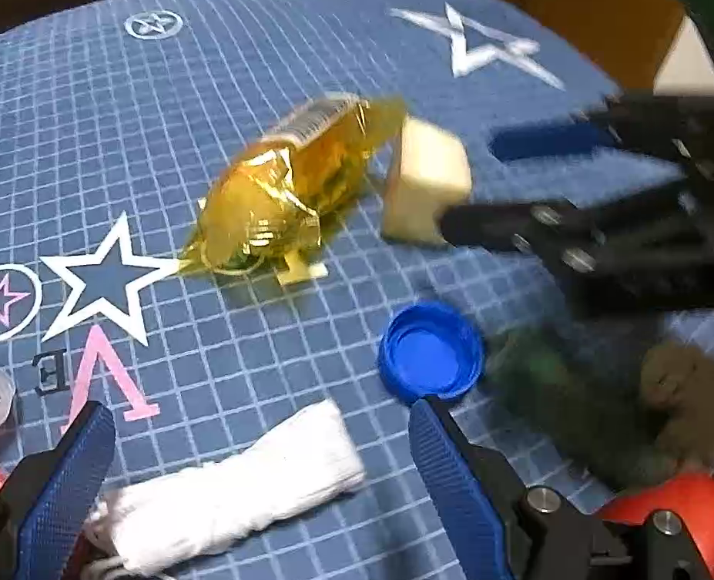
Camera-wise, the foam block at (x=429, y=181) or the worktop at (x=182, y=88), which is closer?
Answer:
The foam block
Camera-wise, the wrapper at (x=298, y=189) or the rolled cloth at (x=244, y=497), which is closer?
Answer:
The rolled cloth
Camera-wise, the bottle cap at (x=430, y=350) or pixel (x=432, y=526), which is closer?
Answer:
Pixel (x=432, y=526)
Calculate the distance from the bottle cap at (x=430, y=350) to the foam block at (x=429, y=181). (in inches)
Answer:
2.6 inches
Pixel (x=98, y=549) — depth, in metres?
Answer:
0.112 metres
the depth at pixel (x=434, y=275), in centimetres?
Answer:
20.3 centimetres
